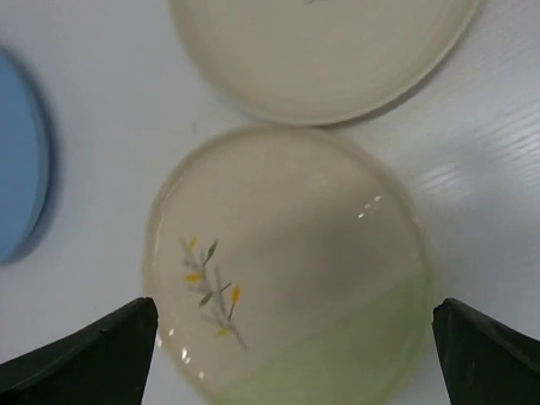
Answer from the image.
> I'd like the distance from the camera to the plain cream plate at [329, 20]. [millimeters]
291 millimeters.
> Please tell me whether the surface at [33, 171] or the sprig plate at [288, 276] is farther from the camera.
The surface at [33, 171].
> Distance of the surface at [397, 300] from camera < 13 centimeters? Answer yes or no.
No.
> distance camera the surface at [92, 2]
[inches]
14.6 inches.
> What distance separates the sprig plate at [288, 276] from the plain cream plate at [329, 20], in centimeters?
16.3 centimeters.
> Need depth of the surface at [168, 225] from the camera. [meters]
0.346 meters.
